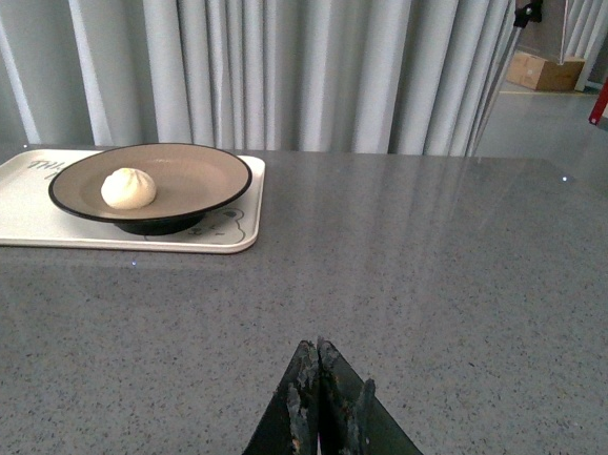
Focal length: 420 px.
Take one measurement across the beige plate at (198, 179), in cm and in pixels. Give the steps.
Actual size ≈ 22.4 cm
Opposite edges: (49, 187), (251, 178)
Size in pixels = sqrt((251 - 49)^2 + (187 - 178)^2) = 202 px
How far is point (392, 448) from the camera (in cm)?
6.5
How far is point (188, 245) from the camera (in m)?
0.43
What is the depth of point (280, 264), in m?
0.43
